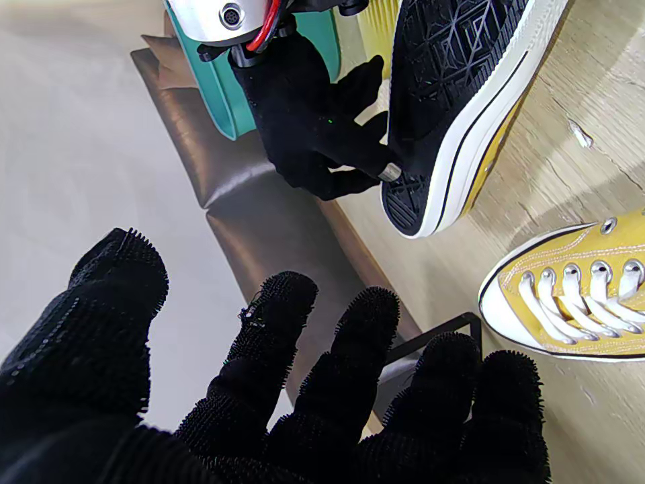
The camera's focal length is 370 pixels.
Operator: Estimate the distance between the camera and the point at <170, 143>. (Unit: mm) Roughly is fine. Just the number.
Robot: 686
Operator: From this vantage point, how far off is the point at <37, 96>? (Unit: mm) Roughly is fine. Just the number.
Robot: 660
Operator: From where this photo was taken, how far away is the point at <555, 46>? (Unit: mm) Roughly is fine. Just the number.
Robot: 220
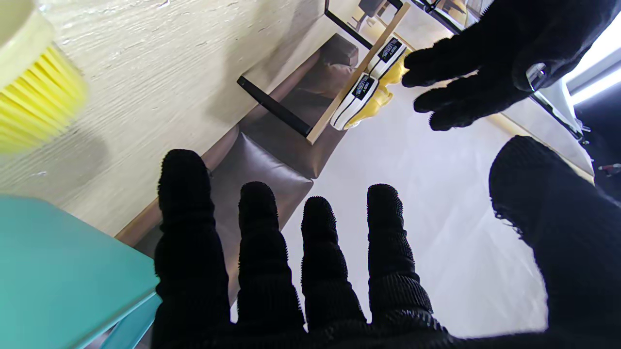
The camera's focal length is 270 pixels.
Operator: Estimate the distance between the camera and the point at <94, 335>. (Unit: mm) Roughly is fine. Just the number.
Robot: 136
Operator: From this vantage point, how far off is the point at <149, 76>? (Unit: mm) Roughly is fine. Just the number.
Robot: 272
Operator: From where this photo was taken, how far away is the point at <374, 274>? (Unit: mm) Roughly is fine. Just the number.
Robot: 108
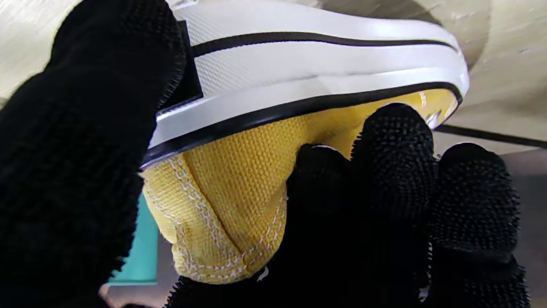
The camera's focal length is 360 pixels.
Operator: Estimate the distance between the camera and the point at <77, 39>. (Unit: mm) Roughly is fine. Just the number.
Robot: 70
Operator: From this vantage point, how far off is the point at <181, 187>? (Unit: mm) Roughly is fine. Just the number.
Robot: 100
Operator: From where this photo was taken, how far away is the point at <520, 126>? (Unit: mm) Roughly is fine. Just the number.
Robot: 320
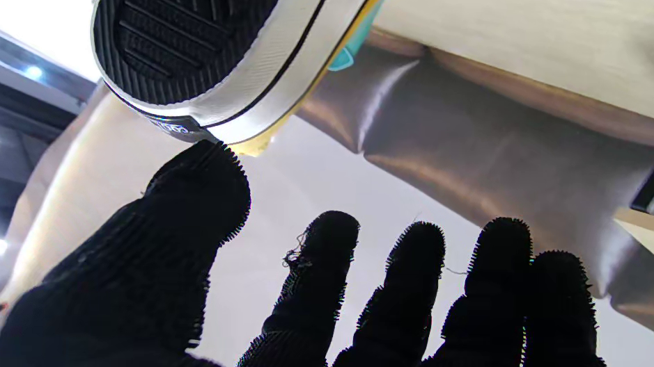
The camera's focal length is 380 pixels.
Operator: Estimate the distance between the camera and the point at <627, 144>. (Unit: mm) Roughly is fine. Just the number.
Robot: 451
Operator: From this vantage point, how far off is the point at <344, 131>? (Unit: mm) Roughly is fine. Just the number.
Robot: 695
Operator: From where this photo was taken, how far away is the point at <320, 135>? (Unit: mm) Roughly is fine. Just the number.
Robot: 718
